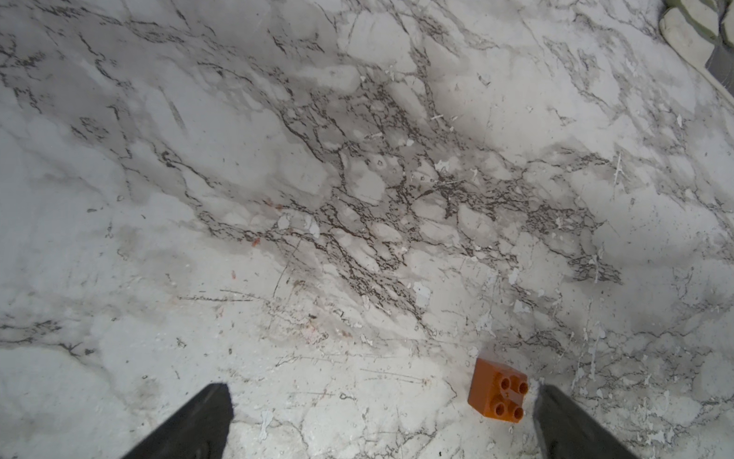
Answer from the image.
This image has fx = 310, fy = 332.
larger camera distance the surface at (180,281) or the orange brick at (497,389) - the orange brick at (497,389)
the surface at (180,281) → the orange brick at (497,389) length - 210 mm
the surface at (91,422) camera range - 167 mm
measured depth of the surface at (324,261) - 203 mm
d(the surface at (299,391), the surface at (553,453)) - 151 mm
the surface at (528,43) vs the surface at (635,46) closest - the surface at (528,43)
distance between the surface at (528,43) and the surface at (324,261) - 241 mm
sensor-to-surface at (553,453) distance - 81 mm
